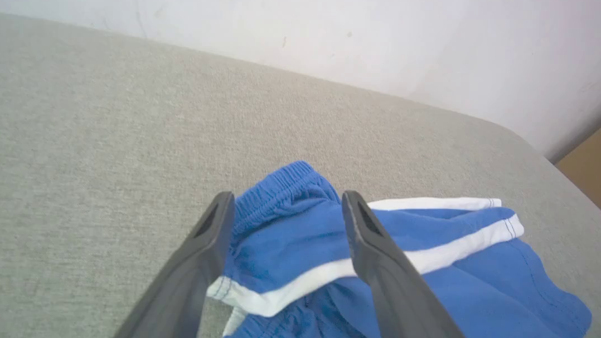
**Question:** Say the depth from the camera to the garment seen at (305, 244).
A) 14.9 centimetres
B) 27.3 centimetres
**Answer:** A) 14.9 centimetres

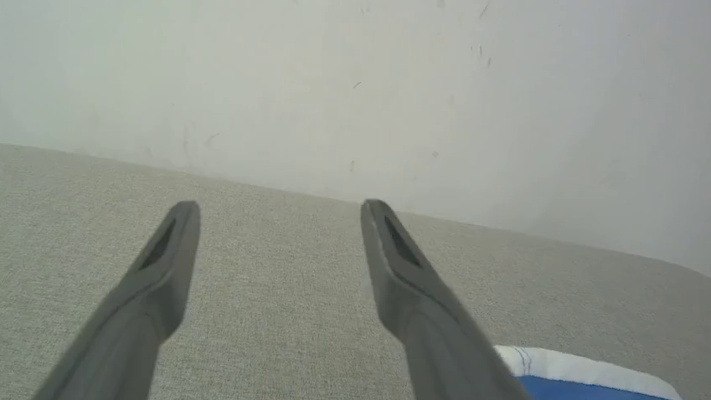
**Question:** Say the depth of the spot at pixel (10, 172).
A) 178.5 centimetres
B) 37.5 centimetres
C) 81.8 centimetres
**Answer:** B) 37.5 centimetres

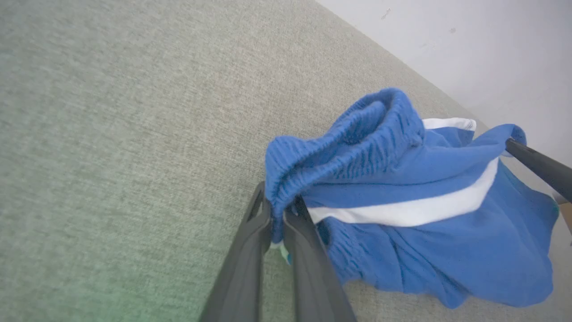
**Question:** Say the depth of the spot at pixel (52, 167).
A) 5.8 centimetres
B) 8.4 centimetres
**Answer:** B) 8.4 centimetres

